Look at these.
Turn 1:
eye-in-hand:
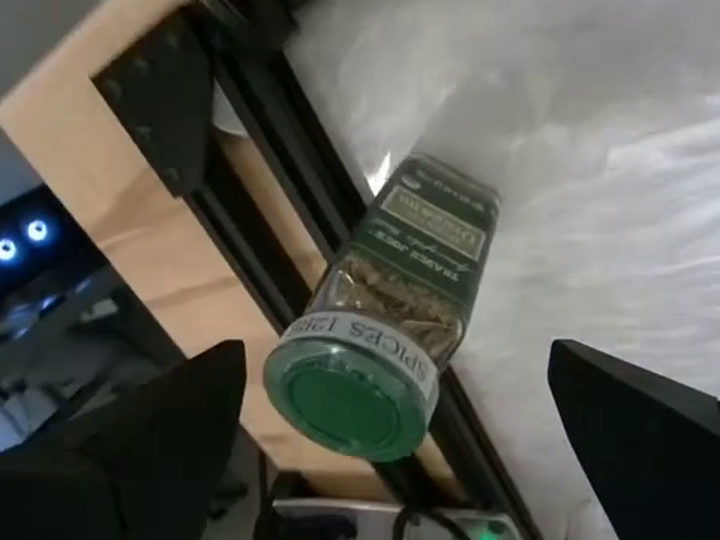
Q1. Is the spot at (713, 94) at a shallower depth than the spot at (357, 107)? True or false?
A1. true

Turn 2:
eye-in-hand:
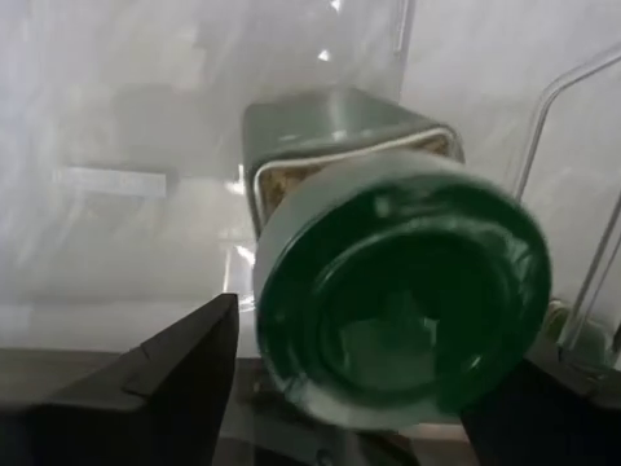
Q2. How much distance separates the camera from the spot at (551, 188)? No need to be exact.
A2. 7 in

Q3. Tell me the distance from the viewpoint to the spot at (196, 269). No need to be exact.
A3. 7 in

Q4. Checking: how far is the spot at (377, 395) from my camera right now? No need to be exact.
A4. 3 in

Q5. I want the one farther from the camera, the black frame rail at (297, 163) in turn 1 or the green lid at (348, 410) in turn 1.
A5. the black frame rail

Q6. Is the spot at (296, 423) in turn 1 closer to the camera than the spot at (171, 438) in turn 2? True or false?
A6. false

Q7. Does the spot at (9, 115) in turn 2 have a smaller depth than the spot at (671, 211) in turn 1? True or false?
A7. true

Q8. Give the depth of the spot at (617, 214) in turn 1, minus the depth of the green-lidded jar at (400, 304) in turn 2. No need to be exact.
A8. 4 in

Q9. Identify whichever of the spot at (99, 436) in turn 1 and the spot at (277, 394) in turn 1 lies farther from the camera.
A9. the spot at (277, 394) in turn 1

